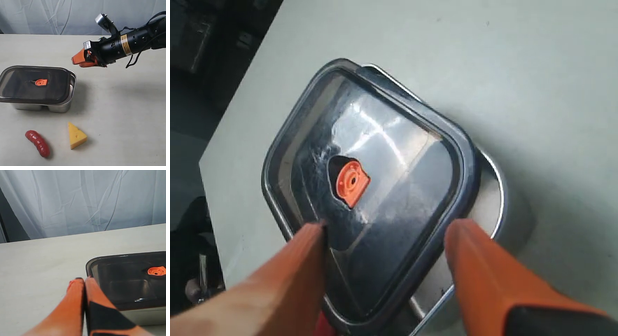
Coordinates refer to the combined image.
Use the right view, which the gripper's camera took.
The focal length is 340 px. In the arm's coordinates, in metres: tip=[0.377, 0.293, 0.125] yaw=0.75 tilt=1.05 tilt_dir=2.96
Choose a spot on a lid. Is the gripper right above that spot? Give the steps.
Lid: at (394, 160)
Spot straight below the gripper: (555, 272)
Offset right in the image ≈ -0.070 m
Offset up in the image ≈ 0.072 m
Image right, in the arm's axes = (cos(yaw), sin(yaw)) = (cos(0.75), sin(0.75)) = (0.732, 0.682)
Image up, in the arm's axes = (-sin(yaw), cos(yaw)) = (-0.682, 0.732)
Move = offset right × image right + offset up × image up = -0.070 × (0.732, 0.682) + 0.072 × (-0.682, 0.732) = (-0.100, 0.005) m
New position = tip + move = (0.377, 0.293) + (-0.100, 0.005) = (0.277, 0.298) m
Distance to move = √((-0.100)² + 0.005²) = 0.100 m
Lined up (within 0.02 m)? 0.100 ≥ 0.02, so no
